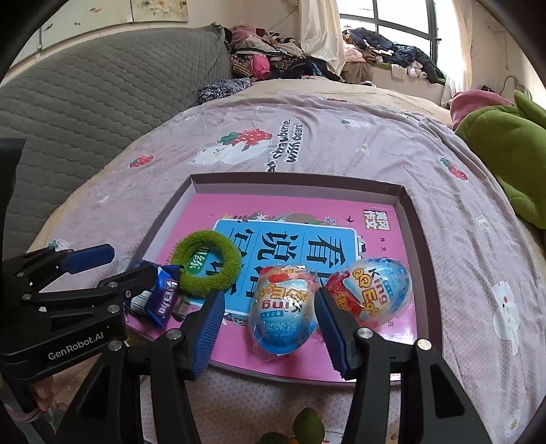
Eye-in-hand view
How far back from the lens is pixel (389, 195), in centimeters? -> 23.9 cm
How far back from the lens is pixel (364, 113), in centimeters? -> 48.2 cm
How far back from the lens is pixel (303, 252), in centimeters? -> 21.5 cm
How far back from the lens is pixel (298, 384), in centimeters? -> 13.3 cm
